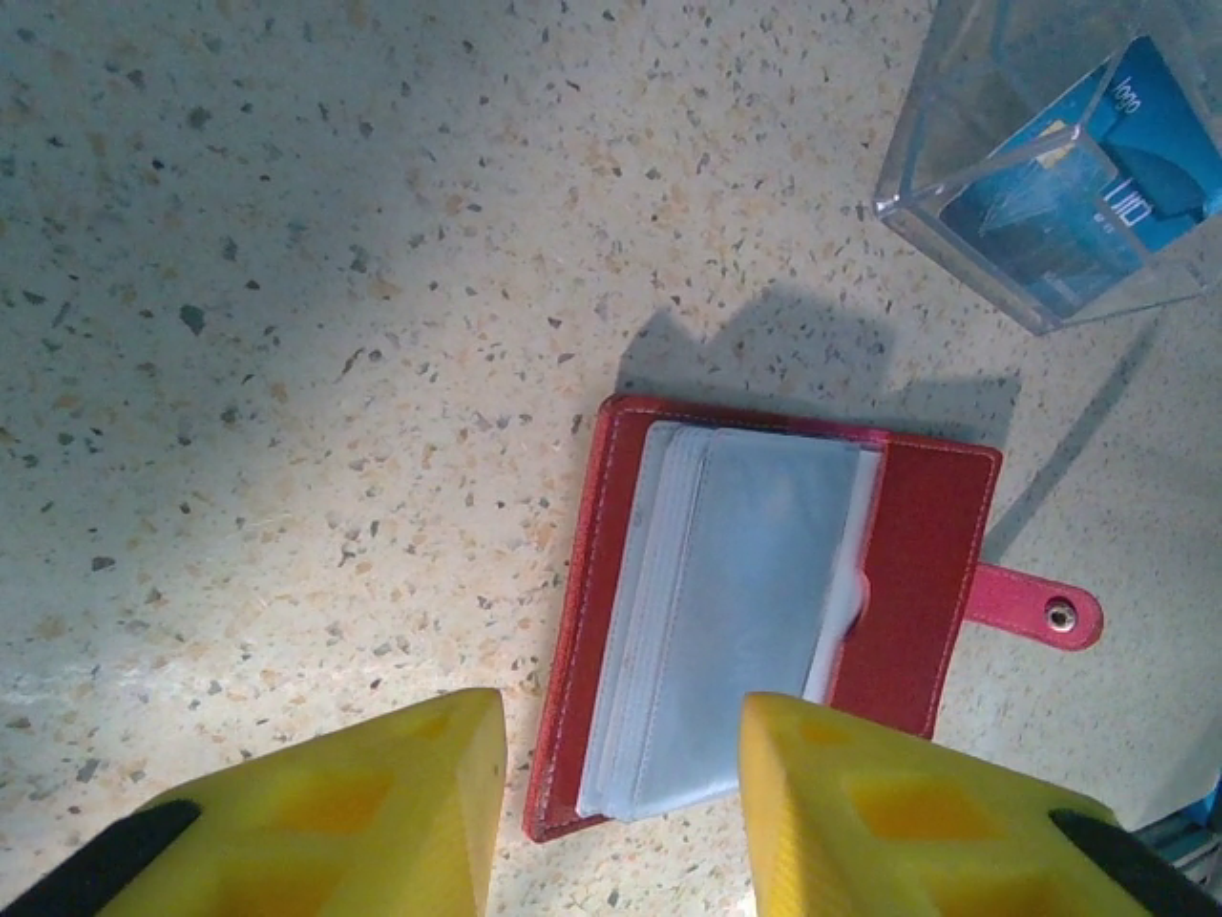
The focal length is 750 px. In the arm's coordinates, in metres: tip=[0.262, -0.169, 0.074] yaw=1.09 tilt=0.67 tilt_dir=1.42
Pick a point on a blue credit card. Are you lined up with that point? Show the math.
Blue credit card: pixel (1028, 218)
Going straight down, the gripper lands at: (422, 564)
Gap right in the picture ~ 0.168 m
Gap up in the picture ~ 0.066 m
Picture right, in the arm's axes = (cos(yaw), sin(yaw)) = (cos(1.09), sin(1.09)) = (0.462, 0.887)
Picture up, in the arm's axes = (-sin(yaw), cos(yaw)) = (-0.887, 0.462)
Move = gap right * picture right + gap up * picture up = 0.168 * (0.462, 0.887) + 0.066 * (-0.887, 0.462) = (0.019, 0.180) m
Target = tip + move = (0.262, -0.169) + (0.019, 0.180) = (0.281, 0.011) m
Length of the move = sqrt(0.019**2 + 0.180**2) = 0.181 m
Lined up (within 0.02 m)? 0.181 >= 0.02, so no
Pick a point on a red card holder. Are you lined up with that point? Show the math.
Red card holder: pixel (927, 583)
Going straight down, the gripper lands at: (422, 564)
Gap right in the picture ~ 0.160 m
Gap up in the picture ~ -0.044 m
Picture right, in the arm's axes = (cos(yaw), sin(yaw)) = (cos(1.09), sin(1.09)) = (0.462, 0.887)
Picture up, in the arm's axes = (-sin(yaw), cos(yaw)) = (-0.887, 0.462)
Move = gap right * picture right + gap up * picture up = 0.160 * (0.462, 0.887) + (-0.044) * (-0.887, 0.462) = (0.113, 0.122) m
Target = tip + move = (0.262, -0.169) + (0.113, 0.122) = (0.375, -0.047) m
Length of the move = sqrt(0.113**2 + 0.122**2) = 0.166 m
Lined up (within 0.02 m)? 0.166 >= 0.02, so no
